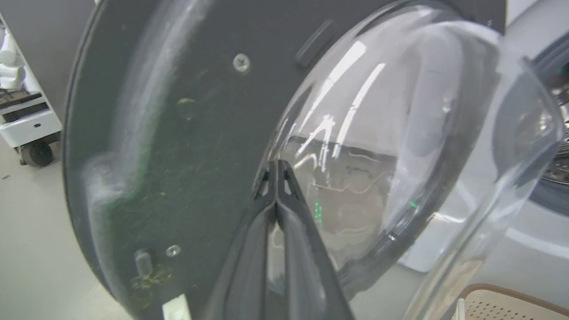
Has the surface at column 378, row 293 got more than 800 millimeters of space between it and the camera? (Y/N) N
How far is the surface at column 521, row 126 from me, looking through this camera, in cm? 32.1 centimeters
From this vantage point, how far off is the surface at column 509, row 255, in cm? 40.6 centimeters
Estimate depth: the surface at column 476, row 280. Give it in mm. 474 millimeters
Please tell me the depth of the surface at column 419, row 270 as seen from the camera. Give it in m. 0.563 meters
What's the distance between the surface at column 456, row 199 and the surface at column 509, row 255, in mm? 156 millimeters
